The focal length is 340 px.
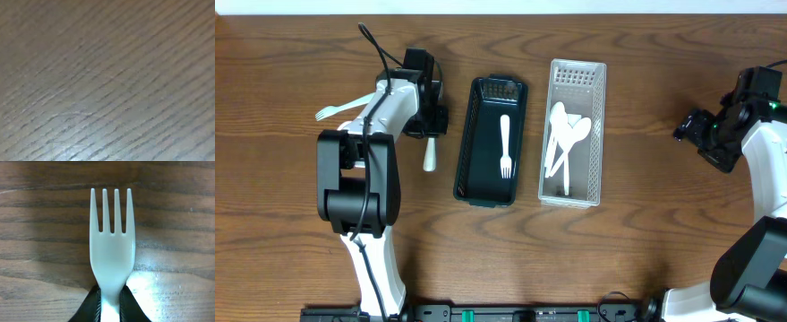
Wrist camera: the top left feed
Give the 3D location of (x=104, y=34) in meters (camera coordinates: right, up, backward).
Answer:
(-0.003, 0.025, -0.192)

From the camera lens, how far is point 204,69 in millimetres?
198

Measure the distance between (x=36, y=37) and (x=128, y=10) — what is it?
52 millimetres

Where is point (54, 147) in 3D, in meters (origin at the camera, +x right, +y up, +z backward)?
(-0.032, -0.041, -0.206)

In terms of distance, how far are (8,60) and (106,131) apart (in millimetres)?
70

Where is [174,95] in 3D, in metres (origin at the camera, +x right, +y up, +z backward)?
(0.035, -0.009, -0.201)

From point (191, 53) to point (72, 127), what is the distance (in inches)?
3.02

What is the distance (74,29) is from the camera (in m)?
0.191

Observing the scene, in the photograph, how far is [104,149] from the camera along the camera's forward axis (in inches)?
8.15

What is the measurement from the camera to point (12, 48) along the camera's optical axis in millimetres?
192

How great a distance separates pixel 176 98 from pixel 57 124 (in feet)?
0.223

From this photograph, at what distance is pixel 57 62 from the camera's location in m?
0.195

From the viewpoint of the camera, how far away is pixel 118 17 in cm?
19.0

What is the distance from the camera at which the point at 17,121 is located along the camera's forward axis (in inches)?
7.94

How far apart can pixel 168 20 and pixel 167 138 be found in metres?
0.066

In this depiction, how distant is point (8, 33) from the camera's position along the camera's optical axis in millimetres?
190

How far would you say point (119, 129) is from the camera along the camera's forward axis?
0.670ft
